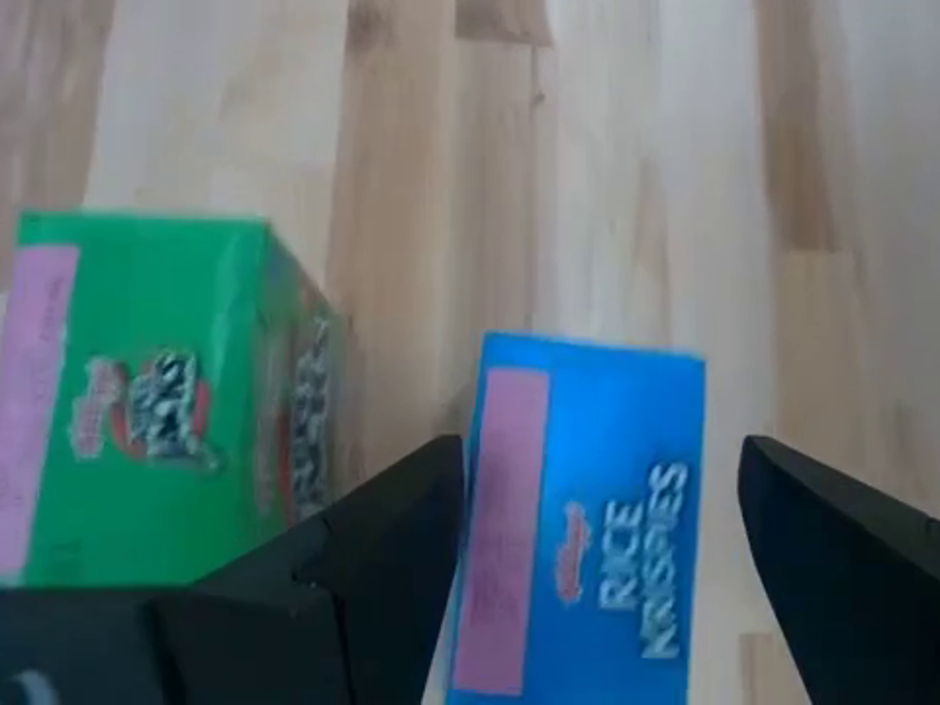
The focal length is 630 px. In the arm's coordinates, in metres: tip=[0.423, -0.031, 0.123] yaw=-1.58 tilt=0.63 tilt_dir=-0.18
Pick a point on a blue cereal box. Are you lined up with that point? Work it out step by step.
Blue cereal box: pixel (588, 418)
Going straight down, the gripper lands at: (602, 465)
Gap right in the image ≈ -0.002 m
Gap up in the image ≈ 0.008 m
Image right, in the arm's axes = (cos(yaw), sin(yaw)) = (cos(-1.58), sin(-1.58)) = (-0.009, -1.000)
Image up, in the arm's axes = (-sin(yaw), cos(yaw)) = (1.000, -0.009)
Move = gap right · image right + gap up · image up = -0.002 · (-0.009, -1.000) + 0.008 · (1.000, -0.009) = (0.008, 0.002) m
Target = tip + move = (0.423, -0.031) + (0.008, 0.002) = (0.431, -0.029) m
Distance to move = √(0.008² + 0.002²) = 0.008 m
Lined up (within 0.02 m)? 0.008 < 0.02, so yes
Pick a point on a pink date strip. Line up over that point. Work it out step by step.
Pink date strip: pixel (488, 674)
Going straight down, the gripper lands at: (602, 465)
Gap right in the image ≈ -0.019 m
Gap up in the image ≈ -0.034 m
Image right, in the arm's axes = (cos(yaw), sin(yaw)) = (cos(-1.58), sin(-1.58)) = (-0.009, -1.000)
Image up, in the arm's axes = (-sin(yaw), cos(yaw)) = (1.000, -0.009)
Move = gap right · image right + gap up · image up = -0.019 · (-0.009, -1.000) + (-0.034) · (1.000, -0.009) = (-0.034, 0.019) m
Target = tip + move = (0.423, -0.031) + (-0.034, 0.019) = (0.389, -0.012) m
Distance to move = √((-0.034)² + 0.019²) = 0.039 m
Already lined up (within 0.02 m)? 0.039 ≥ 0.02, so no
